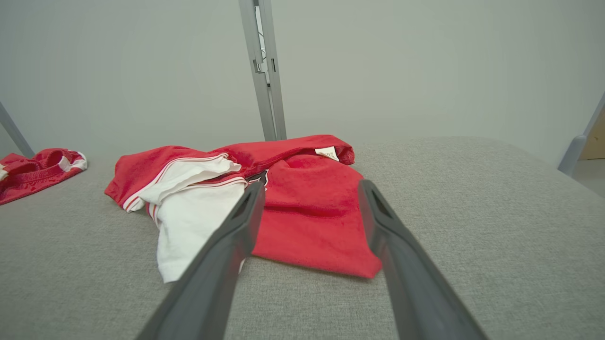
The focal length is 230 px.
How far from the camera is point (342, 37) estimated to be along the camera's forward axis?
62.2 cm

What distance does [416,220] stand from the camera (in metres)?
0.257

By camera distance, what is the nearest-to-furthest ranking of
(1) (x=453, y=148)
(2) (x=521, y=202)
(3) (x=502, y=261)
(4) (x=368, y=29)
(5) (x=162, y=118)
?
(3) (x=502, y=261)
(2) (x=521, y=202)
(1) (x=453, y=148)
(4) (x=368, y=29)
(5) (x=162, y=118)

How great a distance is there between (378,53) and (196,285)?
710mm

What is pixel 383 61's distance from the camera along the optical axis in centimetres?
64.2

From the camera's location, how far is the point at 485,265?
0.206 metres

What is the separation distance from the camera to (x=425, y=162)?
36.6 cm

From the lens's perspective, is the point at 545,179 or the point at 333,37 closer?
the point at 545,179

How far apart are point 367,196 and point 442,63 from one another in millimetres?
715

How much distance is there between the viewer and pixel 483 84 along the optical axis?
65.1 cm

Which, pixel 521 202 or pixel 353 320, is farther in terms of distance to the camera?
pixel 521 202

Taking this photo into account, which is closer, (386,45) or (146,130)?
(386,45)

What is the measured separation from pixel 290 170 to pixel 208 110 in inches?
22.85

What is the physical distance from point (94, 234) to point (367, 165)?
37.5 cm

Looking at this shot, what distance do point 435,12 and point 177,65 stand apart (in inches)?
28.50

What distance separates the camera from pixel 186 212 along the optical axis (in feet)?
0.767

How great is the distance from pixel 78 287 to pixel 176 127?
662 mm

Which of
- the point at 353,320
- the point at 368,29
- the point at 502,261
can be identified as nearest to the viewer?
the point at 353,320

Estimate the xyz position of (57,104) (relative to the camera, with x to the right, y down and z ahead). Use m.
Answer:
(-0.860, -0.225, 0.778)

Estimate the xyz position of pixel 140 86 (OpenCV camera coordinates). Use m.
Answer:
(-0.515, -0.261, 0.727)

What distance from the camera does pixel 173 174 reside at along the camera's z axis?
0.305 m

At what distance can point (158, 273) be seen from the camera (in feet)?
0.730

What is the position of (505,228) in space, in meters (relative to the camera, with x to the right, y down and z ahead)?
(0.213, 0.064, 0.240)
